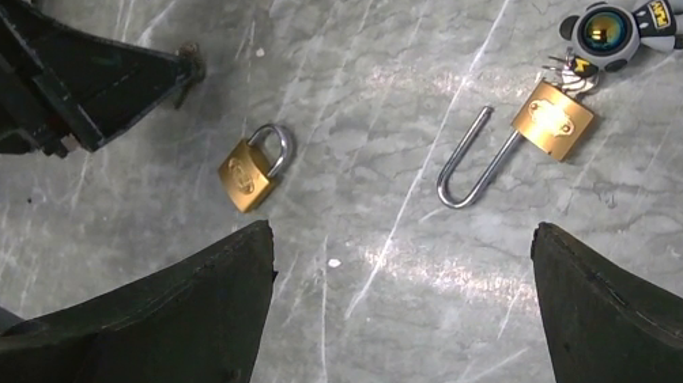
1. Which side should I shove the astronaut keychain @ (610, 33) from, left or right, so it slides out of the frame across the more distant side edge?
right
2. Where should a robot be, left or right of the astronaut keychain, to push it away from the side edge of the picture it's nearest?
right
